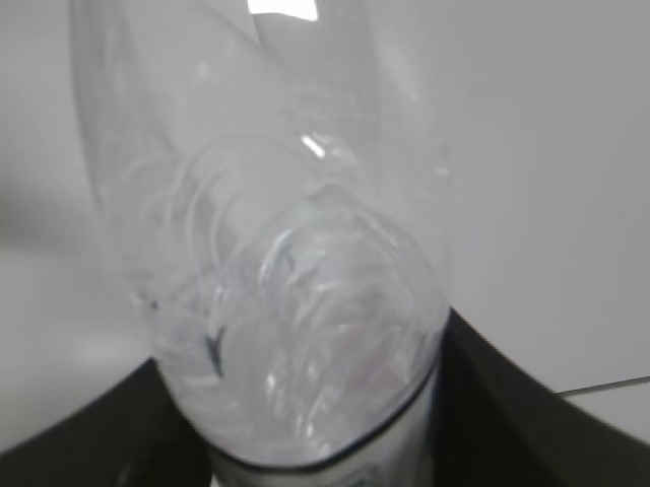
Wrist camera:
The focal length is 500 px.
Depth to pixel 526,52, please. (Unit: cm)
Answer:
32.0 cm
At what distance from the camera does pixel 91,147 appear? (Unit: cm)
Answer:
24.0 cm
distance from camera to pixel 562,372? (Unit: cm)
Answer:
30.3 cm
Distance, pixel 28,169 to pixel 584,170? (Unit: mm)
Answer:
294 mm
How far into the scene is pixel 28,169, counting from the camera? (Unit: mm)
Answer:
214 mm
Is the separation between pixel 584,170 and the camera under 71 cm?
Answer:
yes
